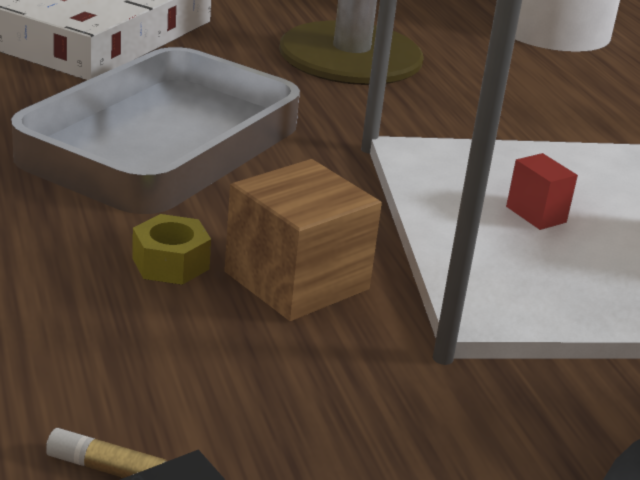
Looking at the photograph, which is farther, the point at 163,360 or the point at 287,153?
the point at 287,153

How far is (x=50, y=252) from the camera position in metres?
0.554

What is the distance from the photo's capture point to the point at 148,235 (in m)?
0.542

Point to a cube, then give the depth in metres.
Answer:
(301, 237), 0.501 metres

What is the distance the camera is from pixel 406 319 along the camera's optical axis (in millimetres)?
534

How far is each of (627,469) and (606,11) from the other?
1.607 ft

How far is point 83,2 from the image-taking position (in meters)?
0.755

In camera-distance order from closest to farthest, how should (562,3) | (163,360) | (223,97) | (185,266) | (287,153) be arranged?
1. (163,360)
2. (185,266)
3. (287,153)
4. (223,97)
5. (562,3)

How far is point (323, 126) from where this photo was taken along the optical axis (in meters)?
0.701

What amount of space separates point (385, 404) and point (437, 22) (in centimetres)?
46.0

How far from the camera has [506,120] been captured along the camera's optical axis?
73.4cm

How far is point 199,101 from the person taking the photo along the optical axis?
2.320 ft

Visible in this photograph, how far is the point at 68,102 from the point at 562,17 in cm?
37.0

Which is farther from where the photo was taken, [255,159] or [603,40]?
[603,40]

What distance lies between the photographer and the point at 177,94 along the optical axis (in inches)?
28.06

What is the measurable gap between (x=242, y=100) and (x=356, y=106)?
7.2 centimetres

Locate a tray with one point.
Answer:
[154,128]

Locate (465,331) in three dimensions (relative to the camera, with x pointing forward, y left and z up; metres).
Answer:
(0.515, -0.064, -0.040)

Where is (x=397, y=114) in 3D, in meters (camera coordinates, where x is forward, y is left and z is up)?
(0.726, -0.048, 0.077)
